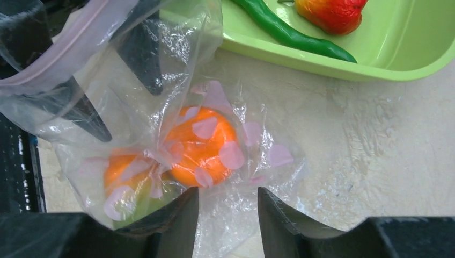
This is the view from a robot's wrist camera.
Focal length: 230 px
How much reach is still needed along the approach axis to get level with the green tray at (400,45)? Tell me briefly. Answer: Estimated 18.2 centimeters.
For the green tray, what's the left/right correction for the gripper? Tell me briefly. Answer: Around 20.3 centimeters to the right.
